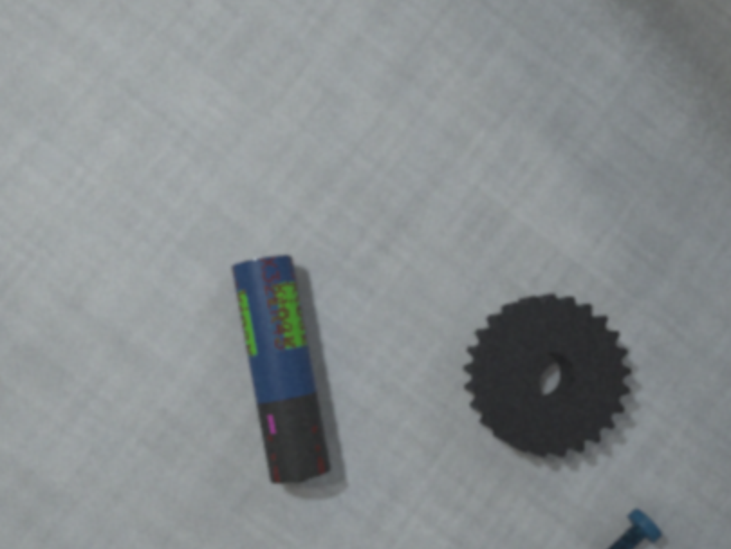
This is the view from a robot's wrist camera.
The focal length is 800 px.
From where the picture was taken, the bolt at x=625, y=544 is about 24.3 centimeters away.
The picture puts the gear at x=574, y=389 at a depth of 23.9 centimeters.
Relative to the camera, the battery at x=280, y=369 sits at a depth of 22.9 centimeters.
The range from the camera to point x=157, y=148 is 25.1 centimeters.
In this image, the depth of point x=259, y=340 is roughly 23.1 centimeters.
